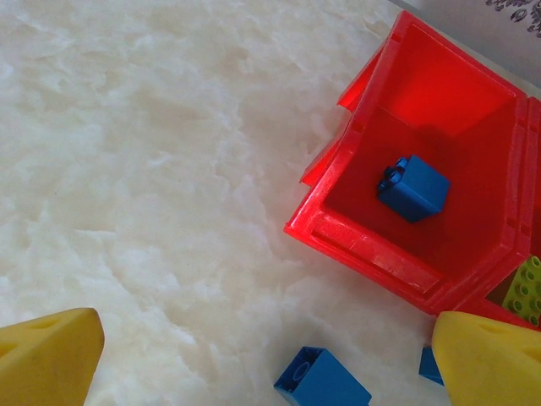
### Any idea how wide the blue brick is? Measure in mm. Tell me briefly.
Probably around 54 mm.

### Which one's further back, the blue block or the blue brick? Tell me briefly.
The blue brick is deeper.

